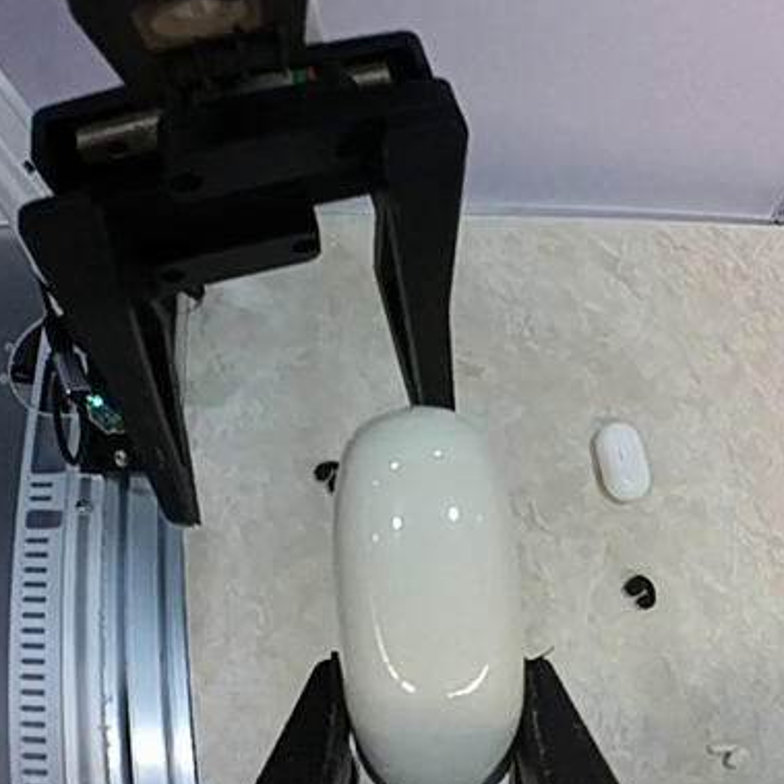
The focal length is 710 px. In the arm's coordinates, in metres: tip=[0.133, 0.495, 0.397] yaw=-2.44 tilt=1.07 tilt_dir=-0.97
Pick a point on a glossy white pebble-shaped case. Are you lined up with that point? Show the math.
Glossy white pebble-shaped case: at (423, 600)
Spot straight below the gripper: (433, 692)
Gap right in the picture ≈ -0.006 m
Gap up in the picture ≈ 0.007 m
Picture right, in the arm's axes = (cos(yaw), sin(yaw)) = (cos(-2.44), sin(-2.44)) = (-0.764, -0.645)
Picture up, in the arm's axes = (-sin(yaw), cos(yaw)) = (0.645, -0.764)
Move = gap right × picture right + gap up × picture up = -0.006 × (-0.764, -0.645) + 0.007 × (0.645, -0.764) = (0.009, -0.001) m
Goal = tip + move = (0.133, 0.495) + (0.009, -0.001) = (0.142, 0.494) m
Distance to move = √(0.009² + (-0.001)²) = 0.009 m
Lined up (within 0.02 m)? 0.009 < 0.02, so yes
